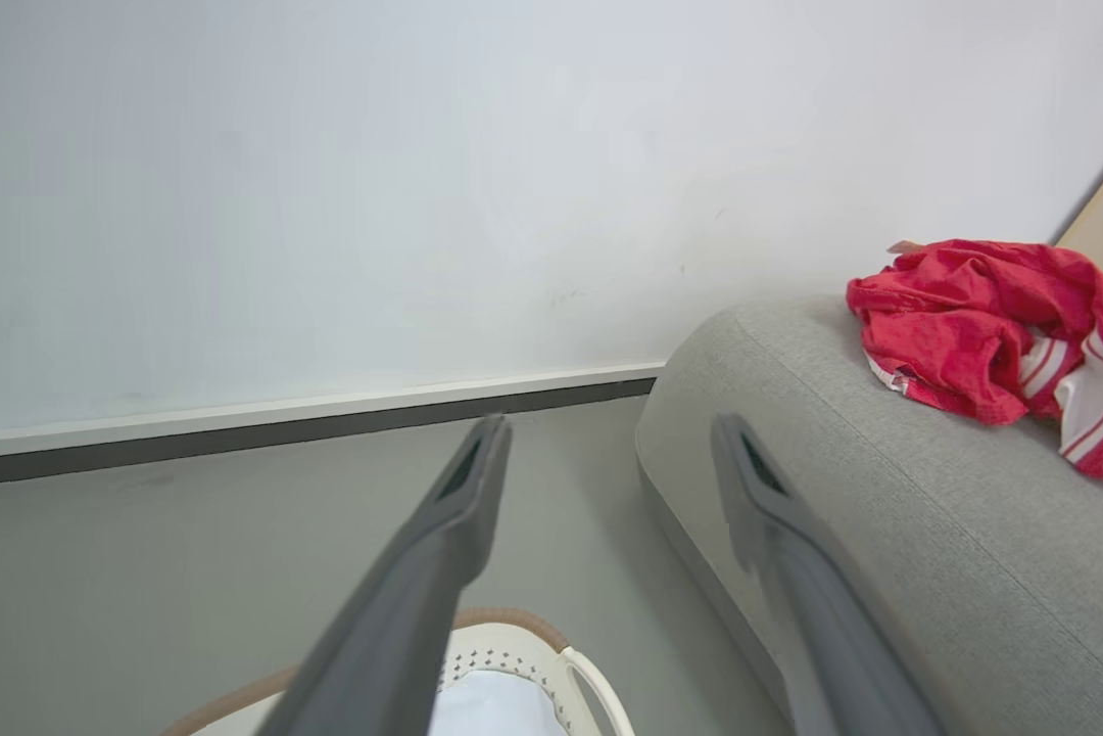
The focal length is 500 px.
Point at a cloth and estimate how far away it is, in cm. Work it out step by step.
Location: (1004, 330)
Edge pixels: (985, 422), (1061, 249)
Size in the image = sqrt((1061 - 985)^2 + (422 - 249)^2) = 189 px
True size: about 15.7 cm
Distance = focal length * true size / size in the image = 500 * 15.7 / 189 = 41.5 cm
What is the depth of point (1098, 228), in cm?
117.7
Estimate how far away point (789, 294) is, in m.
0.94
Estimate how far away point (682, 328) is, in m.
0.88
